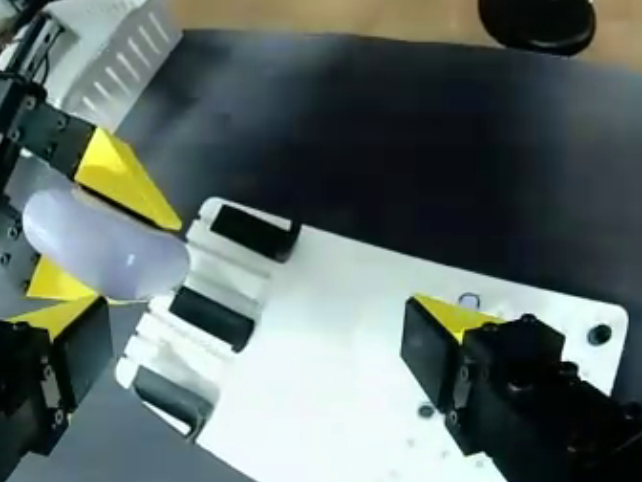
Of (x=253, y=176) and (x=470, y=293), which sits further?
(x=253, y=176)

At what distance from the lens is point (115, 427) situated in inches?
9.97

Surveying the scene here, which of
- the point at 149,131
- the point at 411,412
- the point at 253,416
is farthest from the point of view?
the point at 149,131

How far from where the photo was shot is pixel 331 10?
1487mm

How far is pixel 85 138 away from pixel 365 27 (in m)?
1.508

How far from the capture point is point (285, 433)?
21.7 cm

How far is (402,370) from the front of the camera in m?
0.213

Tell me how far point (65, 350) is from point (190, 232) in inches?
8.71

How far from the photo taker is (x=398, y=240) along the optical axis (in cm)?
25.0

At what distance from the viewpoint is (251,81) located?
0.347 meters

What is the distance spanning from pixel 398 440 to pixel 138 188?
18.0 cm

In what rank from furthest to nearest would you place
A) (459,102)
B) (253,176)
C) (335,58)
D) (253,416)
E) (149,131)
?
(149,131) → (335,58) → (253,176) → (459,102) → (253,416)

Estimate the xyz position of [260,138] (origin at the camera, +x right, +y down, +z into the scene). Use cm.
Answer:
(-4.8, -8.2, 31.6)

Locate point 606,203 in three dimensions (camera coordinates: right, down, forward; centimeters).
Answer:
(18.3, -1.3, 21.1)

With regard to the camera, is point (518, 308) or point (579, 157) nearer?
point (518, 308)

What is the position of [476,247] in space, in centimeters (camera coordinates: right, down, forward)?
(9.4, 0.7, 23.3)

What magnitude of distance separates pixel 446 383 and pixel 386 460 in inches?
5.40

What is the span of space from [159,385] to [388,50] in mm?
306

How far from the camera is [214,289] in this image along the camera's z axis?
266 millimetres

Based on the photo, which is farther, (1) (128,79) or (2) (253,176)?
(1) (128,79)

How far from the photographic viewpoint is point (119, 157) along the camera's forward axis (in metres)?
0.120

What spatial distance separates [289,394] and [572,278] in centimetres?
17.6

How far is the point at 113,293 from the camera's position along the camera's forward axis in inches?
4.45
